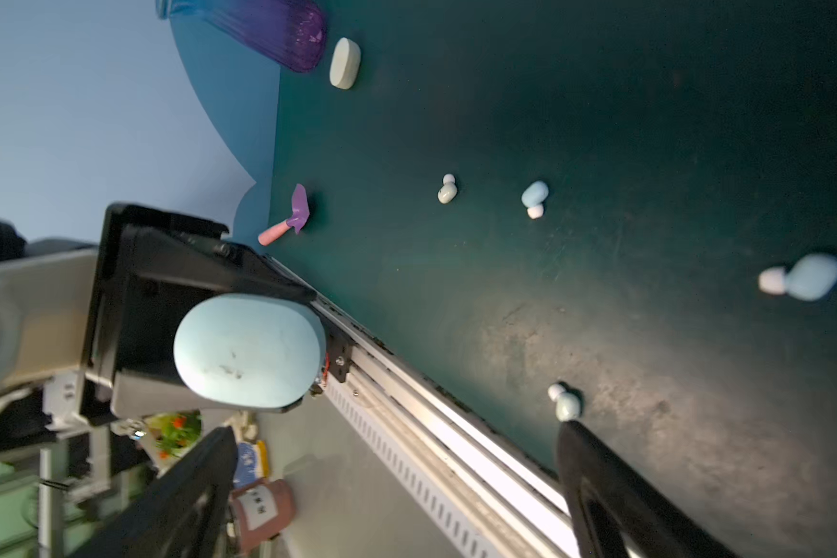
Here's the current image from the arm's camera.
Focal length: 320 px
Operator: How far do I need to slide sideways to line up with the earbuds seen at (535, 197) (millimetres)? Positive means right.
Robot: 116
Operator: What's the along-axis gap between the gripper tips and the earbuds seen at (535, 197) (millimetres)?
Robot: 193
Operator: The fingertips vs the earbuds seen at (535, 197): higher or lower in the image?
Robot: lower
